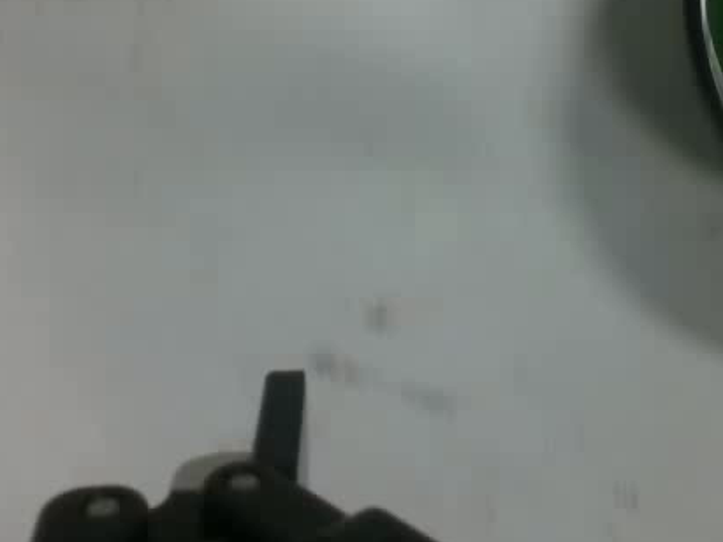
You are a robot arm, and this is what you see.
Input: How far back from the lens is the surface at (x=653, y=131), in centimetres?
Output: 33
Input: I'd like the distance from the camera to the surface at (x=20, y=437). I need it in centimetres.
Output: 33
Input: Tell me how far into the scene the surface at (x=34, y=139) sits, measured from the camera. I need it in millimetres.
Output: 340
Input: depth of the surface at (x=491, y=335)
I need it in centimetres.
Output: 33
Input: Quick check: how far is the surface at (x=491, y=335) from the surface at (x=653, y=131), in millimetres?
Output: 82
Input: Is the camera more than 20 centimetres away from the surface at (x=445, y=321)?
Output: Yep
